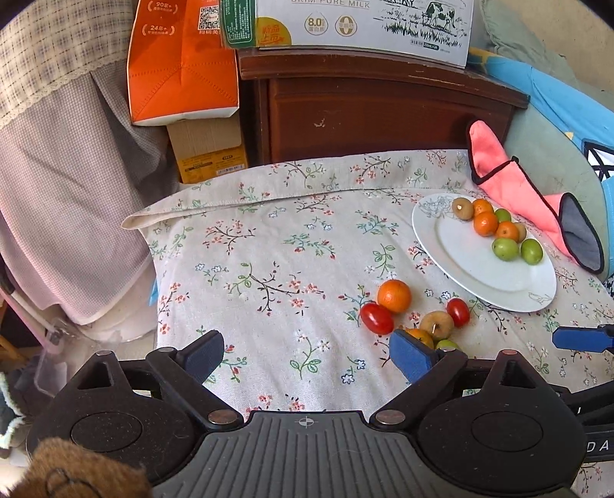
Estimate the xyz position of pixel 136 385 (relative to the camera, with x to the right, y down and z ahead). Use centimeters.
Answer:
(-5.7, 4.0, 7.7)

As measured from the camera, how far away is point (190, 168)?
472 millimetres

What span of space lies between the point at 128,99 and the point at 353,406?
0.490 metres

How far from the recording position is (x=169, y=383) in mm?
71

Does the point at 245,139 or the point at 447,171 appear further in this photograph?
the point at 245,139

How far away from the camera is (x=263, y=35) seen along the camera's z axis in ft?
0.888

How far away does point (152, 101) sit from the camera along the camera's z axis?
1.055 feet

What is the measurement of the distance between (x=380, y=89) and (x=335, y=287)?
0.265 m

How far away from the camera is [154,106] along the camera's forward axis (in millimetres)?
327

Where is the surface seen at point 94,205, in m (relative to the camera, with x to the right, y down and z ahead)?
(-0.333, -0.094, 0.350)

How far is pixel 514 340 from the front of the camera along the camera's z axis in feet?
0.696

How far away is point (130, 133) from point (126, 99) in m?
0.059

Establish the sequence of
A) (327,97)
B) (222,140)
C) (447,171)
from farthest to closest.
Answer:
1. (222,140)
2. (447,171)
3. (327,97)

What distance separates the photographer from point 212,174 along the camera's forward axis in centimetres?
49.6

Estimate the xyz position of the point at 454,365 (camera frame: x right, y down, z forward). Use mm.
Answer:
(49, 34, 84)

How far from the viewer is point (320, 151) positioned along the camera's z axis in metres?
0.371

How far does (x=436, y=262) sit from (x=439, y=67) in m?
0.275

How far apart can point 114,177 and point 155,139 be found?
9.6 cm

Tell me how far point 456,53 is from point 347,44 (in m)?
0.199

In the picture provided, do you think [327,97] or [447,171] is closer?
[327,97]

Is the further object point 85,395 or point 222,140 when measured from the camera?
point 222,140

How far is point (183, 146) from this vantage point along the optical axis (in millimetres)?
423

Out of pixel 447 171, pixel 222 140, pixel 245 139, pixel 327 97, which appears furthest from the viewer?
pixel 245 139
